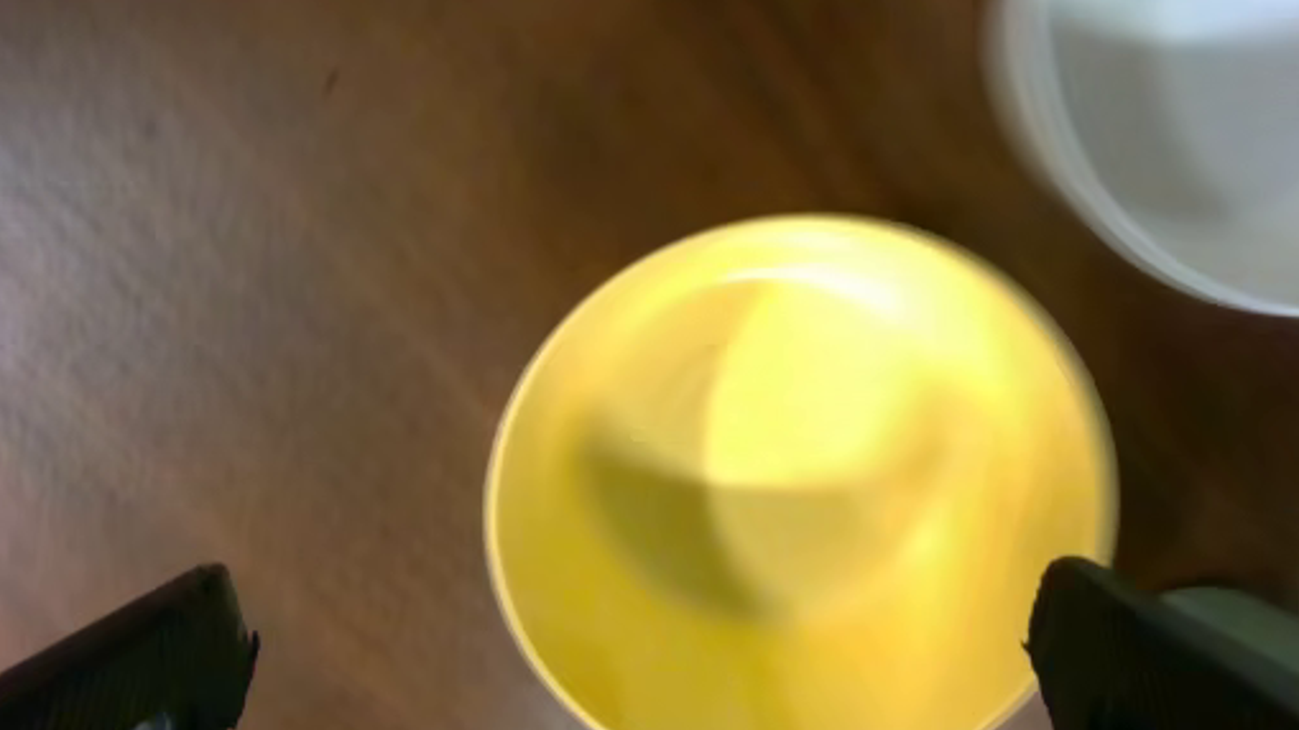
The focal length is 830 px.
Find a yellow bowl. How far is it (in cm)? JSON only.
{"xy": [802, 476], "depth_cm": 20.8}
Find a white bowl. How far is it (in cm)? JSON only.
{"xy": [1226, 34], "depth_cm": 18.7}
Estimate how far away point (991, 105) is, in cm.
19.1
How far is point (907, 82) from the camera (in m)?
0.19
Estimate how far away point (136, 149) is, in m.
0.20
